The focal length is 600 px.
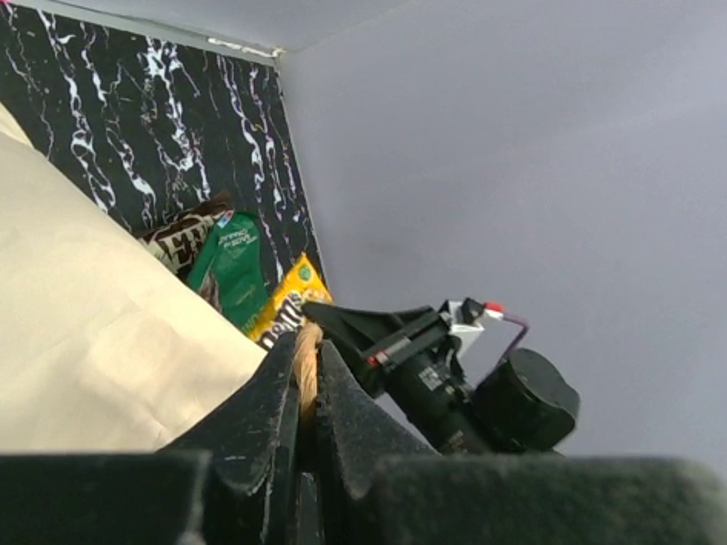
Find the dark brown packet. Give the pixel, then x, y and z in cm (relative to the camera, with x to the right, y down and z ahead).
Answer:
(182, 232), at (-18.1, -4.0, 59.0)

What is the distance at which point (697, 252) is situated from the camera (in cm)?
72.8

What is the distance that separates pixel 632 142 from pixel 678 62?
0.099 m

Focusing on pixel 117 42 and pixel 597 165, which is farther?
pixel 597 165

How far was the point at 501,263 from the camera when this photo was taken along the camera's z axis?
0.834 metres

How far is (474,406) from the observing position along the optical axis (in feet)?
1.619

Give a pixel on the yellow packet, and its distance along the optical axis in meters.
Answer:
(291, 300), 0.559 meters

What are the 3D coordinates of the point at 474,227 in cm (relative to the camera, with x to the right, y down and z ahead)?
(15.1, -6.2, 84.5)

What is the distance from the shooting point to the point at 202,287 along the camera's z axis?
0.590 metres

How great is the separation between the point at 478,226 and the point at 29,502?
0.834 meters

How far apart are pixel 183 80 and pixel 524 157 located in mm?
444

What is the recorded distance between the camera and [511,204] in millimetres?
818

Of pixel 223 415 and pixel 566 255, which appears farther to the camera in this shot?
pixel 566 255

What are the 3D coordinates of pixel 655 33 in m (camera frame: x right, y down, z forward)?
(0.340, -0.280, 0.723)

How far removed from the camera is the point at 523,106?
79.8 centimetres

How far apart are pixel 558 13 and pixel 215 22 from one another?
1.417 ft

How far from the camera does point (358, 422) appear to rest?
8.8 centimetres

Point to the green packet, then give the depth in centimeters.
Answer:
(231, 263), 62.7 centimeters

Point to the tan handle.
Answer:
(308, 343)

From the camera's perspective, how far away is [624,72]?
0.741m

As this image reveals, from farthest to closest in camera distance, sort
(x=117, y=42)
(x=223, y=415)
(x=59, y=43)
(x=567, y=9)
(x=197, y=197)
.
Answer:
(x=567, y=9) > (x=197, y=197) > (x=117, y=42) > (x=59, y=43) > (x=223, y=415)
